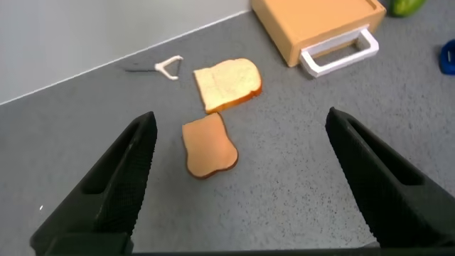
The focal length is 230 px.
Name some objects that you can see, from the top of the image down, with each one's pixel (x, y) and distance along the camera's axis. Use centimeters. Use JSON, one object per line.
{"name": "bread slice", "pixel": [229, 83], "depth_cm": 48.3}
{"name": "bread slice", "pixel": [210, 150], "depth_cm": 42.8}

